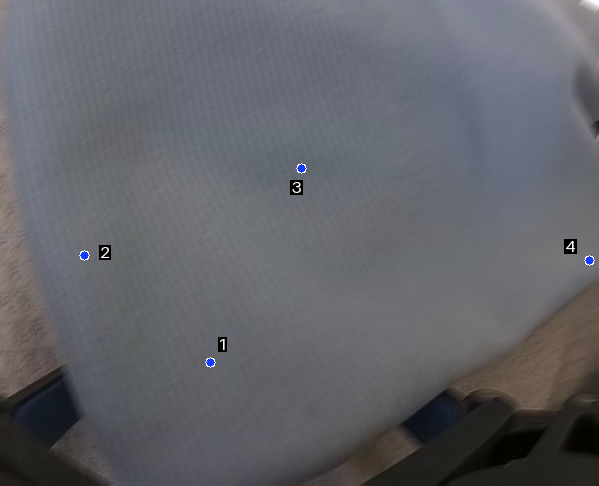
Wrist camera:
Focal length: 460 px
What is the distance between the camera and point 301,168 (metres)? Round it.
0.12 metres
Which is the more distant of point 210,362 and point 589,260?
point 589,260
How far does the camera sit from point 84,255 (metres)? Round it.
0.09 metres
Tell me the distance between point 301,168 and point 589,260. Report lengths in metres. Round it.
0.13 metres
